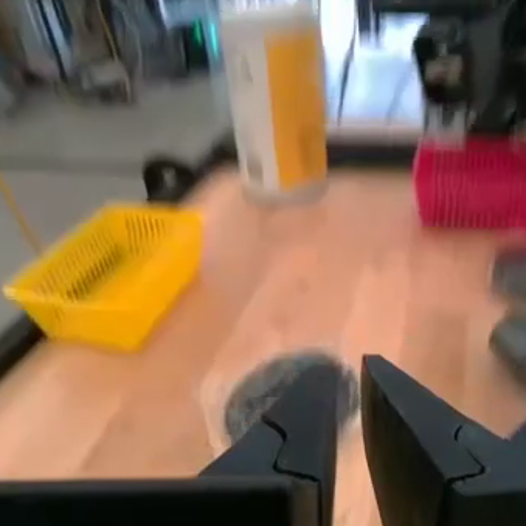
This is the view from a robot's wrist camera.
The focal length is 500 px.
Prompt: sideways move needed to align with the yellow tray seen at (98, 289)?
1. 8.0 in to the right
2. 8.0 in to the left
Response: 2

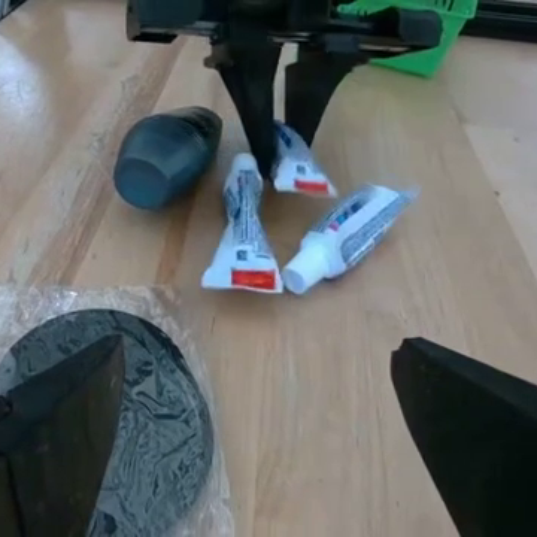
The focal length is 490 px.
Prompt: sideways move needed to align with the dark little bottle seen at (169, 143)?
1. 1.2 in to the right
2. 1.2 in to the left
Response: 2

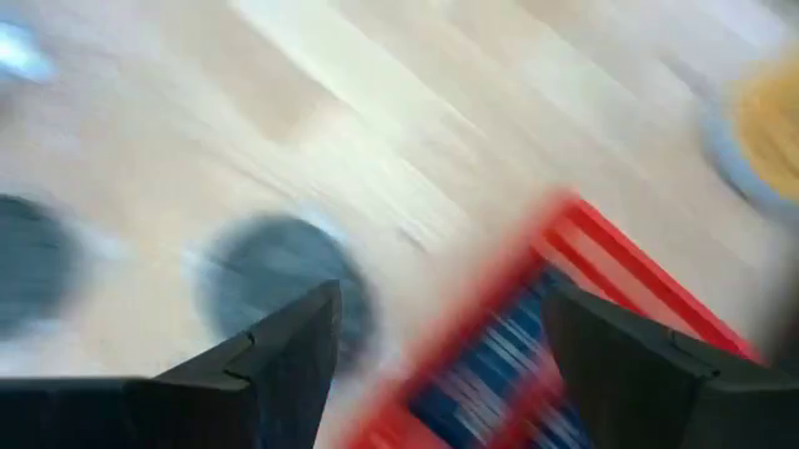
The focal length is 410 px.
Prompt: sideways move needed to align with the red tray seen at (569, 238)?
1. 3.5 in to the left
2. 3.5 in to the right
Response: 2

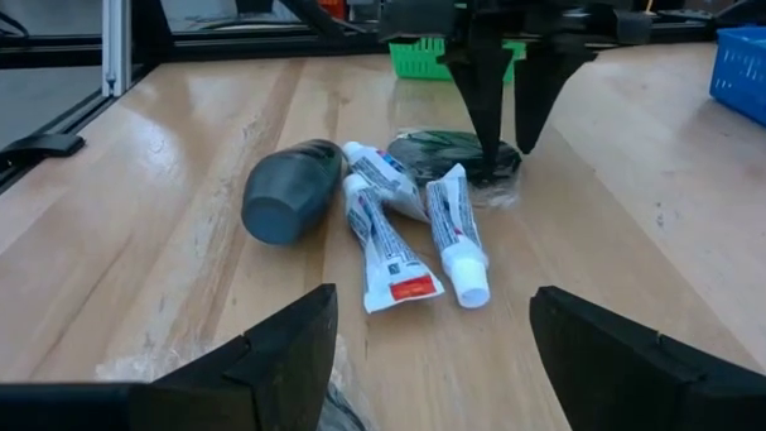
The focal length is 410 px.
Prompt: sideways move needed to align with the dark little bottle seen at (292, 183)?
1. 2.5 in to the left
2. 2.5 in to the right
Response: 1

